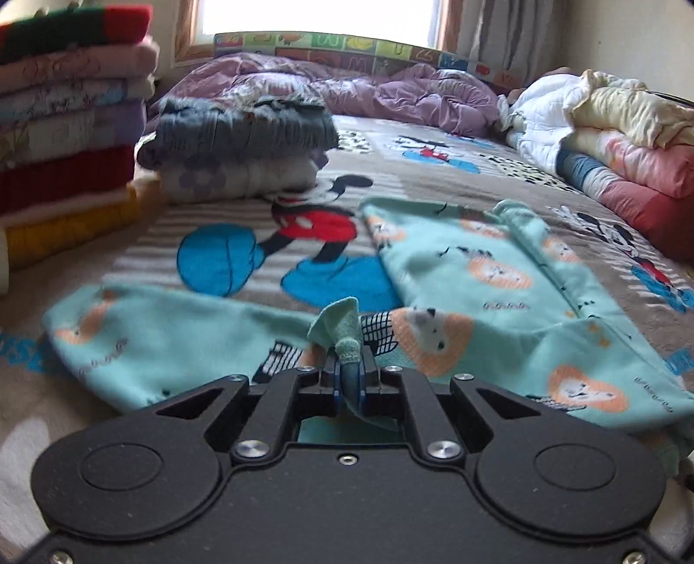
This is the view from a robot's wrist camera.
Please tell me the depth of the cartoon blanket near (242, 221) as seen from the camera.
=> ~33.0 centimeters
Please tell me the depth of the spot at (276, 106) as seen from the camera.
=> ~36.5 centimeters
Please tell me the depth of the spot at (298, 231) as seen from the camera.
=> ~31.9 centimeters
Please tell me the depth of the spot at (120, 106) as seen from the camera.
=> ~21.4 centimeters
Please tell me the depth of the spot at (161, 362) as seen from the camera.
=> ~15.6 centimeters
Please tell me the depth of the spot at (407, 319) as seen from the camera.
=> ~18.6 centimeters
